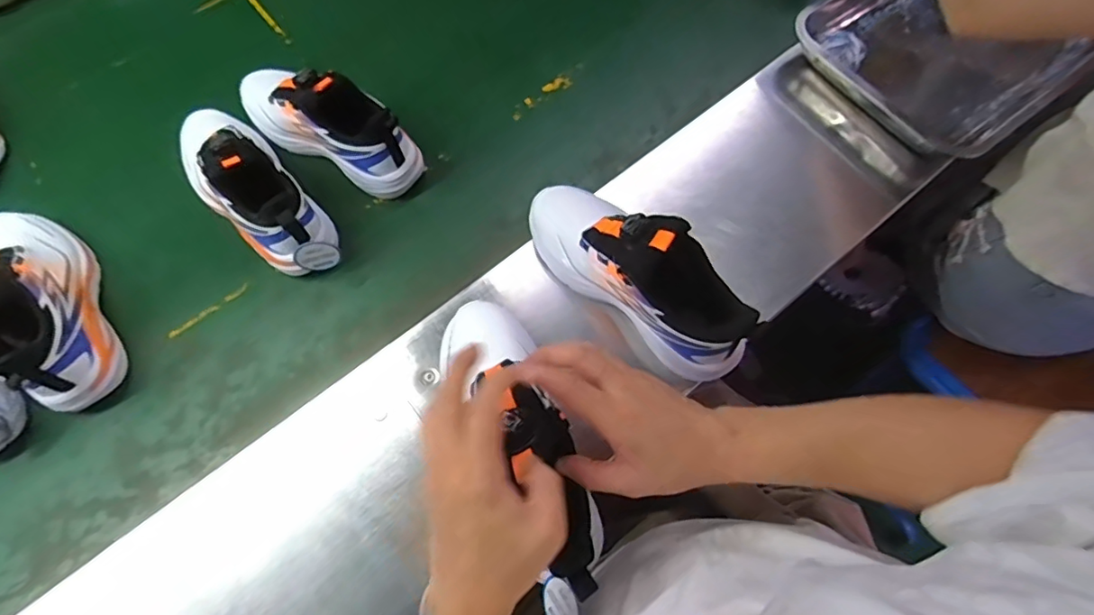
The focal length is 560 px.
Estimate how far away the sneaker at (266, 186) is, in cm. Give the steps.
Edges: (186, 117), (324, 270)
Physical span across the line of sight: about 23.0 cm
Apparent span = sqrt((324 - 186)^2 + (270 - 117)^2) = 206 px
Depth = focal length * physical span / apparent span = 560 * 23.0 / 206 = 62.5 cm
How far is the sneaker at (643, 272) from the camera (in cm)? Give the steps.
Edges: (539, 191), (743, 353)
Physical span across the line of sight: about 24.1 cm
Apparent span = sqrt((743 - 539)^2 + (353 - 191)^2) = 260 px
Depth = focal length * physical span / apparent span = 560 * 24.1 / 260 = 51.9 cm
